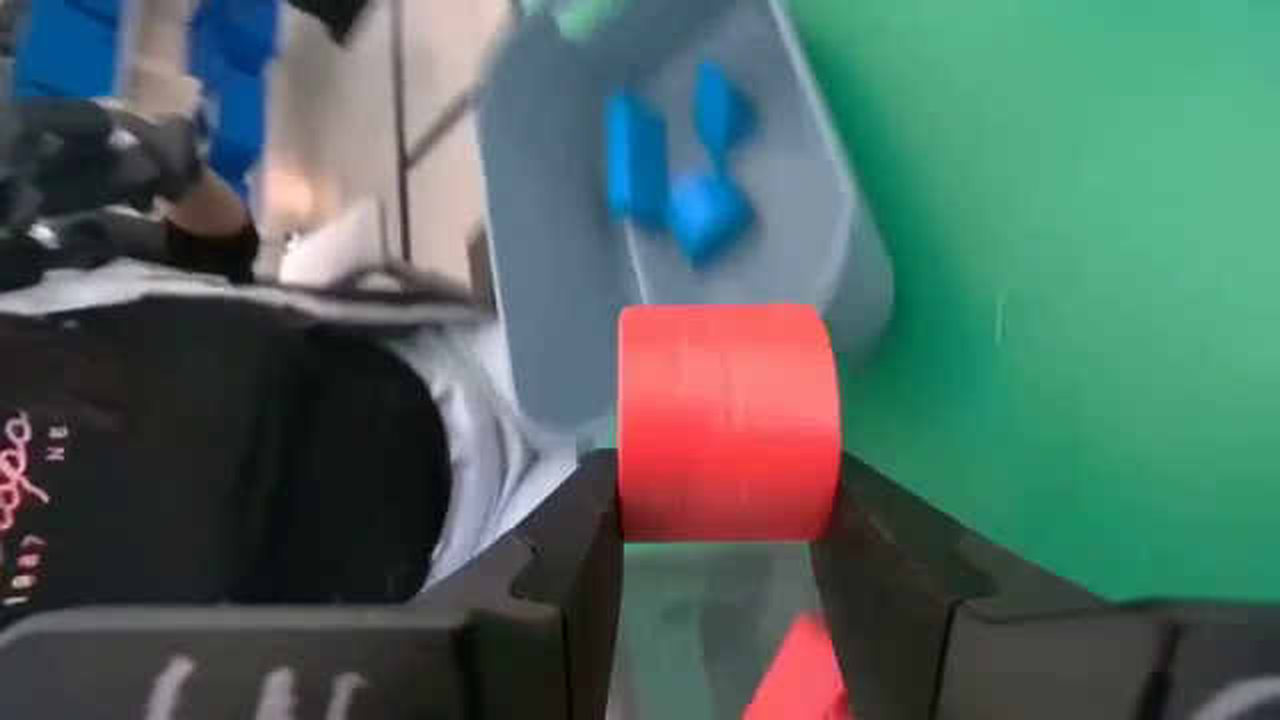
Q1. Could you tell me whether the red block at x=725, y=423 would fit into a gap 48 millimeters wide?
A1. yes

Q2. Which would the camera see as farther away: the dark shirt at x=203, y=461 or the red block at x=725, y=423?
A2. the dark shirt

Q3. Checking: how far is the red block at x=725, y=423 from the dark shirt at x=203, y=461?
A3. approximately 530 millimeters

